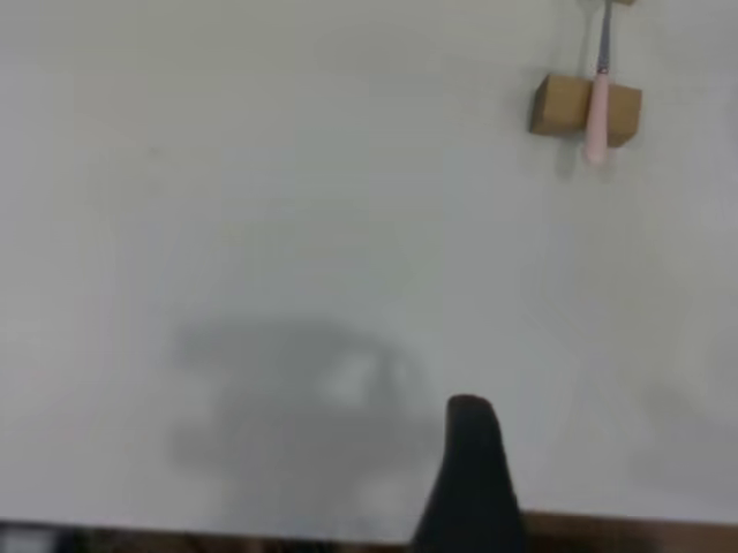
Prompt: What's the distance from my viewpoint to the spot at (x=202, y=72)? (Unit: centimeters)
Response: 46.6 cm

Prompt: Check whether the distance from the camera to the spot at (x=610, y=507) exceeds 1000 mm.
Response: no

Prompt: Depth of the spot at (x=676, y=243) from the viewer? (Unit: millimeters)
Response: 471 mm

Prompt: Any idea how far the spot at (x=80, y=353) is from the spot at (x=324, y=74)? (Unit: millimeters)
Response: 237 mm

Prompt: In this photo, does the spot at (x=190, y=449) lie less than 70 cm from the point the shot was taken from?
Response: yes

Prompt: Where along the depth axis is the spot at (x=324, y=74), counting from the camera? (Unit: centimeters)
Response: 47.1 cm

